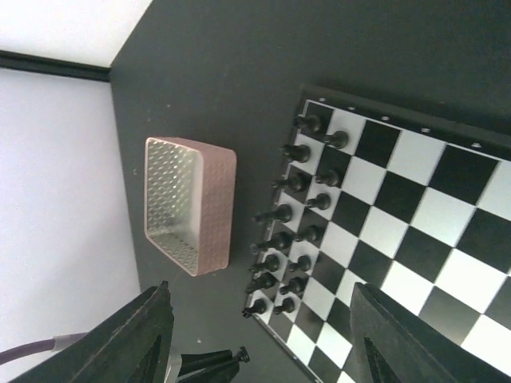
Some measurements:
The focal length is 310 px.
the board seen at (416, 223) horizontal offset from tool tip (meters; count right as positive) ... 0.115
distance, fingertips to the black pawn seen at (258, 307) (meters) ... 0.285
the board seen at (416, 223) axial distance ahead of gripper (meters) ... 0.126
